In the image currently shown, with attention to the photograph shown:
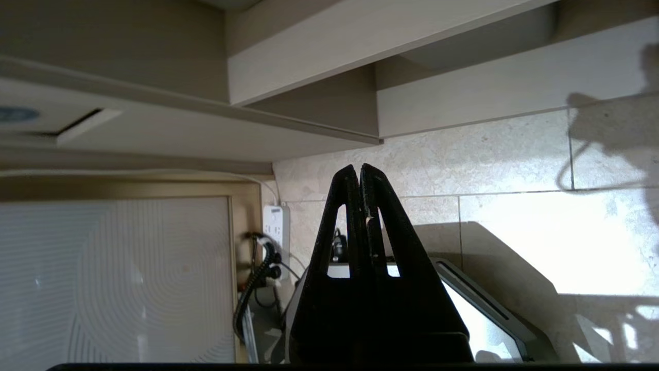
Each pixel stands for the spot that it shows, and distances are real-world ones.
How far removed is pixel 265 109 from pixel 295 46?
5.60 inches

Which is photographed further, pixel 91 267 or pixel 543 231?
pixel 91 267

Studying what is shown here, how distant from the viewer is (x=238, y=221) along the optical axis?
106.8 cm

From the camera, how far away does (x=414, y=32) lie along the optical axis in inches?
11.88

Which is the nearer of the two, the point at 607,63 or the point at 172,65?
the point at 172,65

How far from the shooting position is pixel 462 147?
718 millimetres

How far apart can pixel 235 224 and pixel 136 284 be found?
31.9 centimetres

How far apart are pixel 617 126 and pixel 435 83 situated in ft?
1.060

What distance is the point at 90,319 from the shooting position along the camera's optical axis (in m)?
0.746

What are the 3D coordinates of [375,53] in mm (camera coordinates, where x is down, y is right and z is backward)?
(-132, 44, -329)

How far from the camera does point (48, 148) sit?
61.7 cm

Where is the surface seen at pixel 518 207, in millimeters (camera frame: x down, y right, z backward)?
(39, 369, -653)

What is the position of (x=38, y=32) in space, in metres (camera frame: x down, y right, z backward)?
(-0.143, -0.268, -0.306)

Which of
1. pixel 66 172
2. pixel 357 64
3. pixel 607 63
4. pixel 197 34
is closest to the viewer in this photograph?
pixel 357 64

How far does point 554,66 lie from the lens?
1.900 feet

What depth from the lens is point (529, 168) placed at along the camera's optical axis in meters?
0.640

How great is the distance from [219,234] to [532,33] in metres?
0.908

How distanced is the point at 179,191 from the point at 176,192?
11 mm

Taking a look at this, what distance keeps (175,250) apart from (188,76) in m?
0.628

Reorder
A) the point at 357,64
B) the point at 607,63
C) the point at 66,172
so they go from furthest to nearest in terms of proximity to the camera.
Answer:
the point at 66,172 → the point at 607,63 → the point at 357,64

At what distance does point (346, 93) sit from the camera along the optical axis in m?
0.685

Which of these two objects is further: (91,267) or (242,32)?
(91,267)

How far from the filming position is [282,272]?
1032 mm
